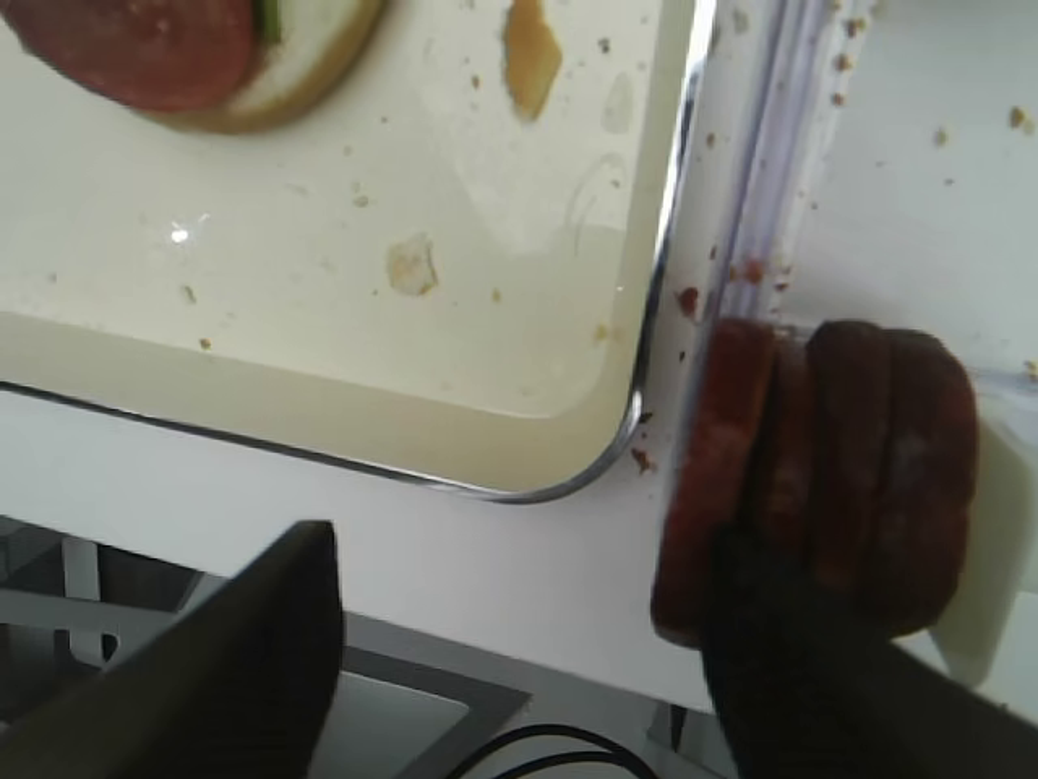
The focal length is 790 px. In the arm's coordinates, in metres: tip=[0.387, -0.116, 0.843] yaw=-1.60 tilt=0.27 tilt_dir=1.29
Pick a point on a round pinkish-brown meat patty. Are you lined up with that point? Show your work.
Round pinkish-brown meat patty: at (153, 55)
Going straight down, the gripper lands at: (586, 448)
Offset right in the image ≈ -0.088 m
Offset up in the image ≈ 0.077 m
Image right, in the arm's axes = (cos(yaw), sin(yaw)) = (cos(-1.60), sin(-1.60)) = (-0.029, -1.000)
Image up, in the arm's axes = (-sin(yaw), cos(yaw)) = (1.000, -0.029)
Move = offset right · image right + offset up · image up = -0.088 · (-0.029, -1.000) + 0.077 · (1.000, -0.029) = (0.080, 0.086) m
Goal = tip + move = (0.387, -0.116) + (0.080, 0.086) = (0.467, -0.030) m
Distance to move = √(0.080² + 0.086²) = 0.117 m
Lined up (within 0.02 m)? 0.117 ≥ 0.02, so no
